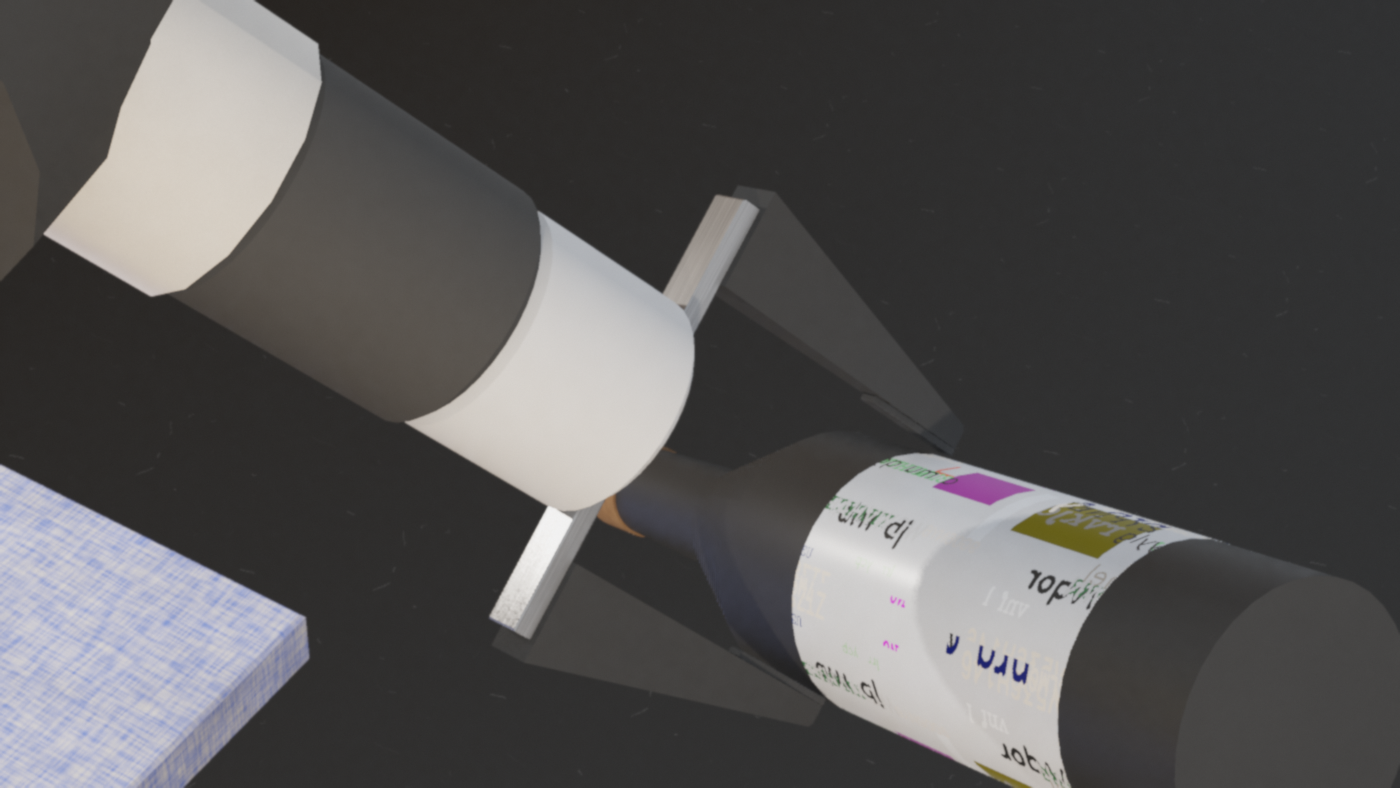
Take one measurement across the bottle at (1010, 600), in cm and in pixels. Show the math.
True size ≈ 7.4 cm
Opposite edges: (961, 762), (1044, 488)
Size in the image = sqrt((1044 - 961)^2 + (762 - 488)^2) = 286 px
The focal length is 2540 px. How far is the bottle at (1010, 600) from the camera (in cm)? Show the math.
Depth = focal length * true size / size in the image = 2540 * 7.4 / 286 = 65.7 cm
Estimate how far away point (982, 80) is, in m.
2.766
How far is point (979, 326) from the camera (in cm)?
245.9
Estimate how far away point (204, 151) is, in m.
0.543
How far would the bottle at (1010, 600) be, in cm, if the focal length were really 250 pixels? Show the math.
Depth = focal length * true size / size in the image = 250 * 7.4 / 286 = 6.5 cm
